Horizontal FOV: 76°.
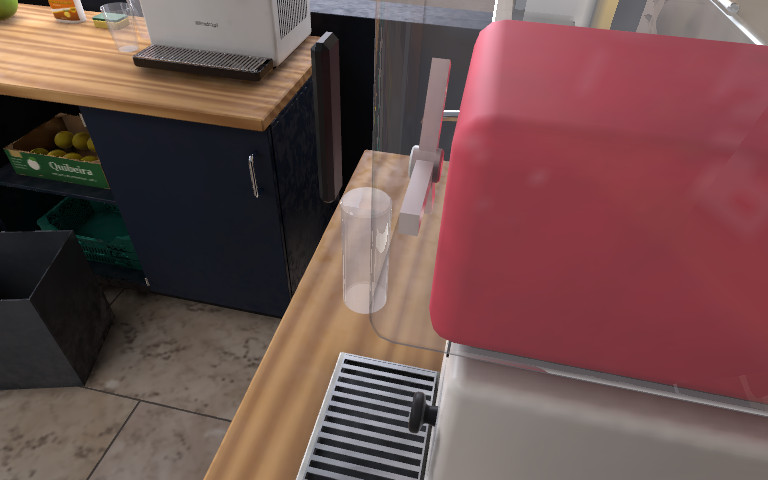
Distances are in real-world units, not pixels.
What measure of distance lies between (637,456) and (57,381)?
1.791 m

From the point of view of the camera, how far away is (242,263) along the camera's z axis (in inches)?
63.14

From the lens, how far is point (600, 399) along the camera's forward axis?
313 millimetres

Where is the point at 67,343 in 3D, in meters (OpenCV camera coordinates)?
(-0.979, 0.320, 1.528)

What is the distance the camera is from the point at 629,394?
316 millimetres

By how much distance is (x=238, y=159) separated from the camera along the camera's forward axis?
4.384 feet

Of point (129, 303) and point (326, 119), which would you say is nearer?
point (326, 119)

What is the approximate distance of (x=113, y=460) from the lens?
144.3 cm

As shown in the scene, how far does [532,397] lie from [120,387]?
5.476ft

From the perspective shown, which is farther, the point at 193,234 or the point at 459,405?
the point at 193,234

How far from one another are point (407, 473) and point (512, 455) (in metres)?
0.243

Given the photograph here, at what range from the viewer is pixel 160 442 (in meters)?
1.488

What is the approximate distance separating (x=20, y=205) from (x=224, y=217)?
936 millimetres

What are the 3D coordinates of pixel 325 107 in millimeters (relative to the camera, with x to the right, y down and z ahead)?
(-38, -86, 322)

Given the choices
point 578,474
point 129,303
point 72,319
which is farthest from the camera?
point 129,303

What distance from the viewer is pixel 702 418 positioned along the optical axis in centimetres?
30.5

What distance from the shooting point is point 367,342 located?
27.99 inches

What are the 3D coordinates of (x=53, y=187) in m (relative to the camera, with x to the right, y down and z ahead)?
(-1.105, -0.176, 1.653)

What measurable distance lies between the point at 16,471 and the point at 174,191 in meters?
0.912

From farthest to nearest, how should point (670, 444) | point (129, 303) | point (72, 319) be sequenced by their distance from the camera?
point (129, 303) → point (72, 319) → point (670, 444)

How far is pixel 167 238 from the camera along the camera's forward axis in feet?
5.265

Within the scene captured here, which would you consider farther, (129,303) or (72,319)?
(129,303)

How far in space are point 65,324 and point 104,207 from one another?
75.6 cm
